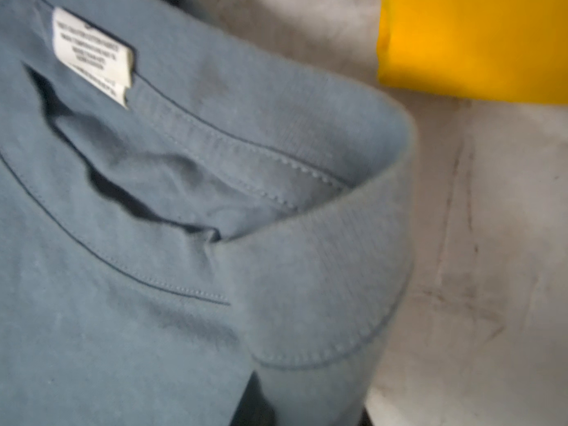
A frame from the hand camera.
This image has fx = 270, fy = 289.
Q: Checking: how far is pixel (198,92) from my camera right now?
(A) 0.9 inches
(B) 6.0 inches
(C) 1.7 inches
(D) 3.2 inches
A: D
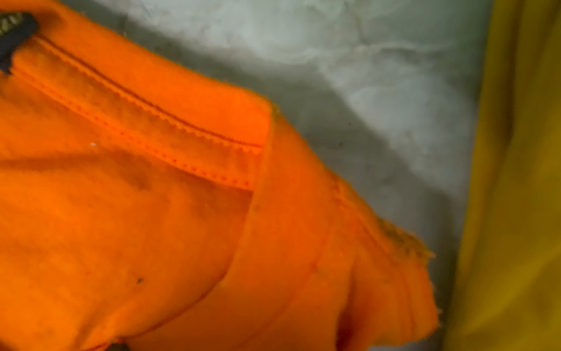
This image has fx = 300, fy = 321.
Q: Checking: how far is pixel (553,196) from my camera right now?
(A) 5.7 inches
(B) 3.2 inches
(C) 1.8 inches
(D) 1.0 inches
A: B
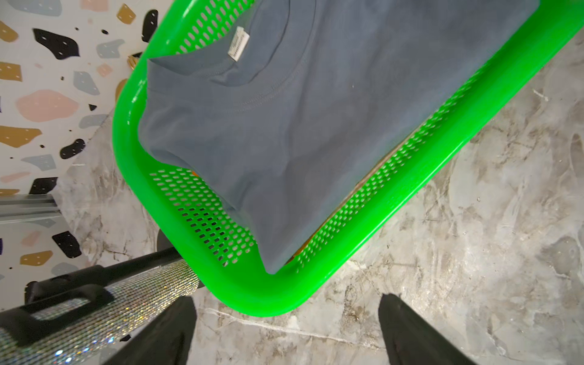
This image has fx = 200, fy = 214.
Q: Checking: how far is pixel (335,19) from my camera right now?
(A) 14.4 inches
(B) 7.2 inches
(C) 57.9 inches
(D) 28.8 inches
A: B
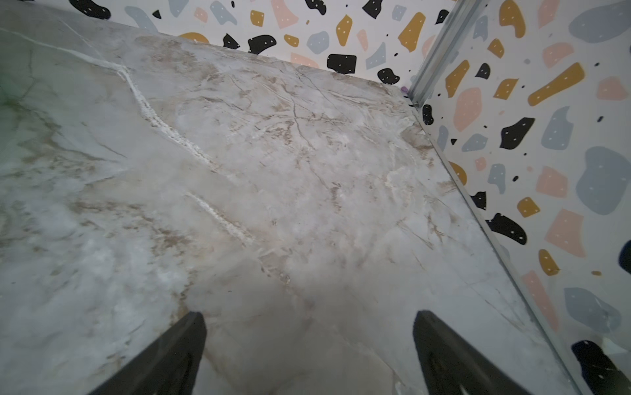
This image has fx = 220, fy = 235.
Q: Checking: how far is pixel (156,23) from my camera right now?
(A) 30.0 inches
(B) 13.9 inches
A: B
